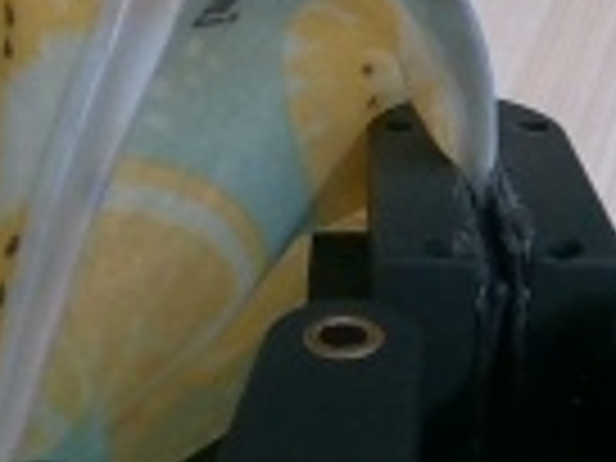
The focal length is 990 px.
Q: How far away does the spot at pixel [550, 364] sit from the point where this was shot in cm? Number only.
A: 8.3
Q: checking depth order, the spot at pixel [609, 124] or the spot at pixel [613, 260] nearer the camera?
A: spot at pixel [613, 260]
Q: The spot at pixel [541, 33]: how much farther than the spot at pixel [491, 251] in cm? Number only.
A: 8.9
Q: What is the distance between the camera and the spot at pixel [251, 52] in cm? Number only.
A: 12.4
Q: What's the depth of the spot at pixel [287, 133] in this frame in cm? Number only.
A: 12.6
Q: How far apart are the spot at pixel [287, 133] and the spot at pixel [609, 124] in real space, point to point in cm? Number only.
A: 7.5
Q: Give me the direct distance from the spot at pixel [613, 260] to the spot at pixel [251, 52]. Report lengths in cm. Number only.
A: 5.9
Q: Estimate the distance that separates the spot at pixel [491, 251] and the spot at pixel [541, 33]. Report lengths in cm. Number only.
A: 10.0
